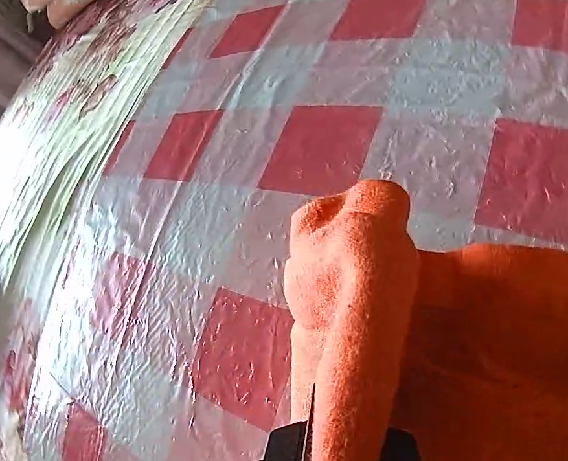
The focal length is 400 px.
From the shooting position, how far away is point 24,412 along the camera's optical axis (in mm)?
480

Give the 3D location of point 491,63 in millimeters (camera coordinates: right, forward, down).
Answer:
(99, 168, -89)

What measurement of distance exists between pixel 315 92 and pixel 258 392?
0.160m

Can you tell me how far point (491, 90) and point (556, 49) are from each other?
0.157 feet

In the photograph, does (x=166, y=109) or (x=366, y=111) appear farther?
(x=166, y=109)

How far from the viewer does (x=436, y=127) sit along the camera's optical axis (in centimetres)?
17.0

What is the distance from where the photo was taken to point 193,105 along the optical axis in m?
0.277

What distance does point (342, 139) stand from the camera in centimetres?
19.4

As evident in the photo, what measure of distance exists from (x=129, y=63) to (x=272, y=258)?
687mm

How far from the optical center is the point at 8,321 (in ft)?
1.974

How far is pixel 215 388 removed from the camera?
17.8cm

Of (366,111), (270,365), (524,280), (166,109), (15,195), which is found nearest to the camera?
(524,280)

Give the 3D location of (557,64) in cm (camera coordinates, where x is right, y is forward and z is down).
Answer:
(12.7, 15.0, -8.9)

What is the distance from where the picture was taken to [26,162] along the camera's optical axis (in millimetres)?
839

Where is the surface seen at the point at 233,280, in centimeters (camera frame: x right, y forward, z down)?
(-2.5, 19.5, 2.4)

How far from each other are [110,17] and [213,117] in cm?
104.0

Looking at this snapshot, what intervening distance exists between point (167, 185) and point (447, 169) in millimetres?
173

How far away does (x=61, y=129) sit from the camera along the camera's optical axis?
0.764 m

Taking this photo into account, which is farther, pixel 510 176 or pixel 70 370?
pixel 70 370

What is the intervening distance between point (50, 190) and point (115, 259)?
0.536 metres

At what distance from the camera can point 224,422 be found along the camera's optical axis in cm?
16.8

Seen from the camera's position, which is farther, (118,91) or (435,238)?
(118,91)

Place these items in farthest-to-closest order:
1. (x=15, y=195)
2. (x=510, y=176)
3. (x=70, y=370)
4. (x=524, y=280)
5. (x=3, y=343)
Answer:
(x=15, y=195) → (x=3, y=343) → (x=70, y=370) → (x=510, y=176) → (x=524, y=280)
